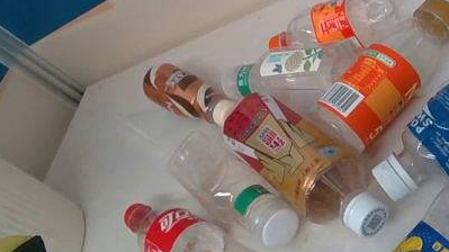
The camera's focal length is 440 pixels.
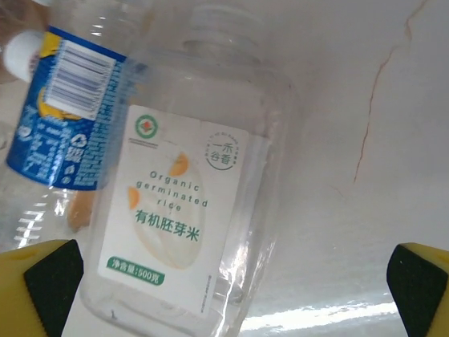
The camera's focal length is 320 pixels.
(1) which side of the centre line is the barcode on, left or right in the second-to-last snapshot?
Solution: right
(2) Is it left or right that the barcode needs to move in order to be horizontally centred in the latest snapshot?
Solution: right
